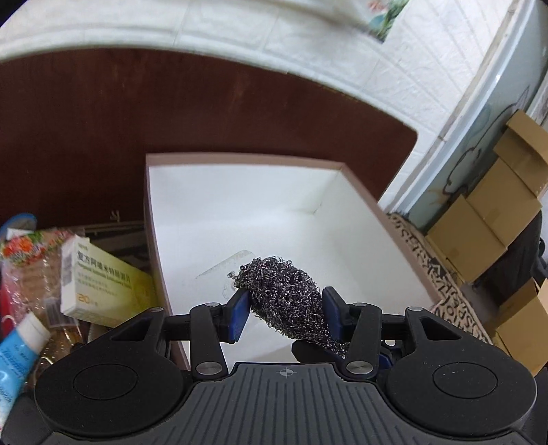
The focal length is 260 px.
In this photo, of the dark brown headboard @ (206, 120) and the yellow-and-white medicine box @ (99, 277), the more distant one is the dark brown headboard.
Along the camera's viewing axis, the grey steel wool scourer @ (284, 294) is 14 cm out.
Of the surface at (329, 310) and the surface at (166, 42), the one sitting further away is the surface at (166, 42).
